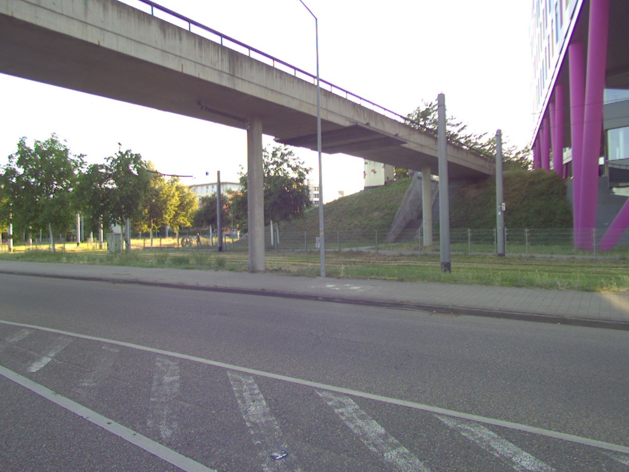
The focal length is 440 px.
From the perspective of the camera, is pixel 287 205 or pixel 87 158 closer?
pixel 87 158

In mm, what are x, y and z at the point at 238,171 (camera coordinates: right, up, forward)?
(-6400, 5315, 36923)

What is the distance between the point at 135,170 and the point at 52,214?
240 inches

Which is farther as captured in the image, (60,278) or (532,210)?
(532,210)

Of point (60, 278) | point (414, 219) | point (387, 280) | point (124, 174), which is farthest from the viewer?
point (414, 219)

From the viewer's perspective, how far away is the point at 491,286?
467 inches

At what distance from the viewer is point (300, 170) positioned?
33.8m

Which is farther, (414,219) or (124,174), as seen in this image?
(414,219)

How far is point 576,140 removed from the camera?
27.3 metres

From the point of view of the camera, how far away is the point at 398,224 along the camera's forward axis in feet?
133

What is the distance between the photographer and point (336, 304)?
33.8 ft

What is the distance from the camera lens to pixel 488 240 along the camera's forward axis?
33.0 meters

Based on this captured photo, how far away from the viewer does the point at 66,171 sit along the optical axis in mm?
25906

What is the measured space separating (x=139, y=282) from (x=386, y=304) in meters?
8.25

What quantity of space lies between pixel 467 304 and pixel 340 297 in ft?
8.87

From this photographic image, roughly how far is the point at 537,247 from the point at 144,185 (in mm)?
23902

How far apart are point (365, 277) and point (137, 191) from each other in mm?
14187

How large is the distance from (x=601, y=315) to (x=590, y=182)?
735 inches

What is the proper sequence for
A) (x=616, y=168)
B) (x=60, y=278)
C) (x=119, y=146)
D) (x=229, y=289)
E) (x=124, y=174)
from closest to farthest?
(x=229, y=289) < (x=60, y=278) < (x=124, y=174) < (x=119, y=146) < (x=616, y=168)

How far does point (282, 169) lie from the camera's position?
1353 inches

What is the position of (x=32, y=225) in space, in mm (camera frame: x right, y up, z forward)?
(-18605, 670, 27546)

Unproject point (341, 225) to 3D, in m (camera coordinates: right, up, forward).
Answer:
(2.45, 0.99, 42.19)

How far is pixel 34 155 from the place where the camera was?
26.5 metres
